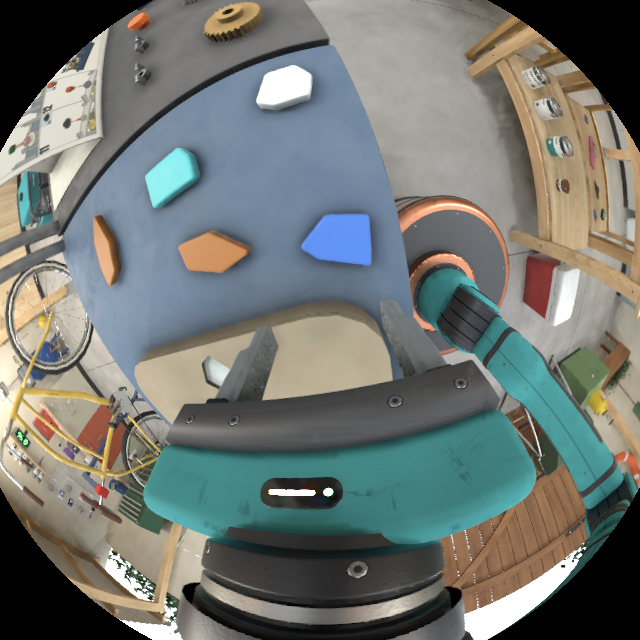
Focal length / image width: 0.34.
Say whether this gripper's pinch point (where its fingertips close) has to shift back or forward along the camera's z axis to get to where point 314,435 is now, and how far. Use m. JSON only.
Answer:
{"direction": "back", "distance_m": 0.101}

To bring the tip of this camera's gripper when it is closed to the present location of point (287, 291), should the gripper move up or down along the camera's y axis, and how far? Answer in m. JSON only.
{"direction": "up", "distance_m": 0.031}

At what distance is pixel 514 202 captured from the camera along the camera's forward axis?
0.778 meters

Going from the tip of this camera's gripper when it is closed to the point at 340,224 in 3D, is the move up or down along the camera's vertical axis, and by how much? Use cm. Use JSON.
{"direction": "up", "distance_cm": 8.1}

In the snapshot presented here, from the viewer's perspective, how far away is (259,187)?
16.1cm

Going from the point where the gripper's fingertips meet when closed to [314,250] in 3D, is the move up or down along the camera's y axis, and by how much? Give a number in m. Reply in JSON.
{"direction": "up", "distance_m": 0.061}

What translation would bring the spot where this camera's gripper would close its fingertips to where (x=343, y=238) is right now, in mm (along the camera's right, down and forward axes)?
(15, -70, 16)

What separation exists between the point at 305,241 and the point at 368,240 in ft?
0.171

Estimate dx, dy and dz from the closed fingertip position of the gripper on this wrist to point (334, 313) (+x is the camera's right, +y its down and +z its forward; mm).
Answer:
(8, -9, 34)

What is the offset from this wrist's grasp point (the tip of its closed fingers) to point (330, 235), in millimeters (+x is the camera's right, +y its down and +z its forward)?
(4, -72, 16)

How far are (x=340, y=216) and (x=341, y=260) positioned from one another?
0.122ft

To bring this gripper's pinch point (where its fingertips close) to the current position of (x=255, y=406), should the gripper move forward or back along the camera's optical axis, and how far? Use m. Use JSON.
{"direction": "back", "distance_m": 0.086}

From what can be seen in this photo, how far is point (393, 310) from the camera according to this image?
126 millimetres

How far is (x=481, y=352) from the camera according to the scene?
377 millimetres

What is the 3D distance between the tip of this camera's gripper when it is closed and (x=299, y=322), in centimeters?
4.1

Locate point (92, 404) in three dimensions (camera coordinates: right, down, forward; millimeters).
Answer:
(-3075, 1142, 1608)

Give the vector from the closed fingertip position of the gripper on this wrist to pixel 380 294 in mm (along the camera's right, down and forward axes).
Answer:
(55, -29, 54)

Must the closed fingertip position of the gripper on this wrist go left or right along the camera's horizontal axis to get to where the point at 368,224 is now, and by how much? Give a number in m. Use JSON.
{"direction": "right", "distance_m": 0.035}

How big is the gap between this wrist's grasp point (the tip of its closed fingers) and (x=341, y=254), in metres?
0.064

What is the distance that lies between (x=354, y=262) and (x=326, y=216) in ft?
0.149
